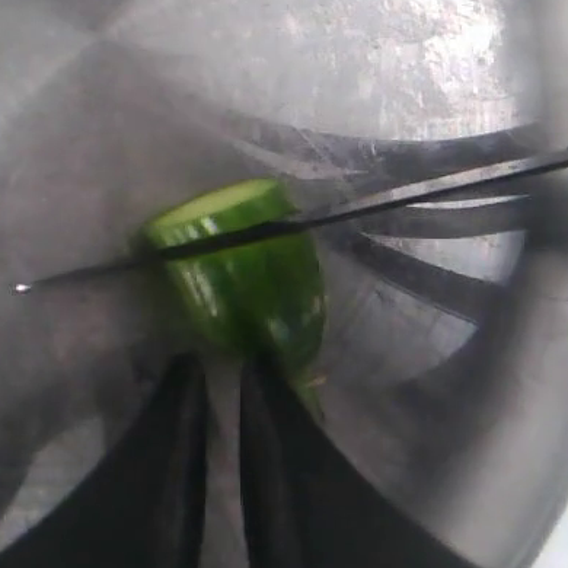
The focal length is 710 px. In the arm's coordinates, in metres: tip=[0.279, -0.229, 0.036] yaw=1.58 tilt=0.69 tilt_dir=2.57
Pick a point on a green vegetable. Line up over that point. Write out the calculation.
Green vegetable: at (252, 280)
Where the gripper would land: (202, 405)
Error right in the picture ≈ 0.002 m
Error up in the picture ≈ 0.021 m
Picture right, in the arm's axes = (cos(yaw), sin(yaw)) = (cos(1.58), sin(1.58)) = (-0.009, 1.000)
Picture up, in the arm's axes = (-sin(yaw), cos(yaw)) = (-1.000, -0.009)
Move = error right × picture right + error up × picture up = 0.002 × (-0.009, 1.000) + 0.021 × (-1.000, -0.009) = (-0.021, 0.002) m
Target = tip + move = (0.279, -0.229) + (-0.021, 0.002) = (0.258, -0.227) m
Distance to move = √((-0.021)² + 0.002²) = 0.021 m
Lined up to begin with (within 0.02 m)? 0.021 ≥ 0.02, so no
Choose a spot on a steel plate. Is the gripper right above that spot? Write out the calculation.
Steel plate: at (434, 18)
Where the gripper would land: (202, 405)
Error right in the picture ≈ 0.060 m
Error up in the picture ≈ 0.089 m
Picture right, in the arm's axes = (cos(yaw), sin(yaw)) = (cos(1.58), sin(1.58)) = (-0.009, 1.000)
Picture up, in the arm's axes = (-sin(yaw), cos(yaw)) = (-1.000, -0.009)
Move = error right × picture right + error up × picture up = 0.060 × (-0.009, 1.000) + 0.089 × (-1.000, -0.009) = (-0.090, 0.059) m
Target = tip + move = (0.279, -0.229) + (-0.090, 0.059) = (0.189, -0.170) m
Distance to move = √((-0.090)² + 0.059²) = 0.108 m
Lined up (within 0.02 m)? 0.108 ≥ 0.02, so no
